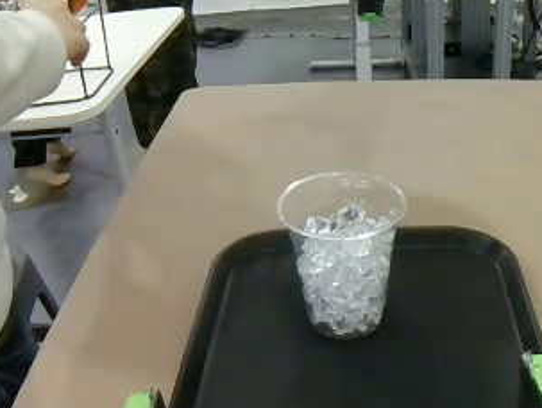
Question: The cup at 340,258: less than 2 feet from camera?
Answer: yes

Question: Give me the depth of the surface at 24,247. Answer in feet. Reply in plain English.
Answer: It's about 7.4 feet away.

Question: What's the distance from my viewpoint to the surface at 208,101 (feet)? Reply in plain English.
Answer: Roughly 3.0 feet.

Question: Tell me how far into the scene the surface at 192,81 sits, measured from the camera. Answer in feet. Reply in plain English.
Answer: 8.3 feet or so.

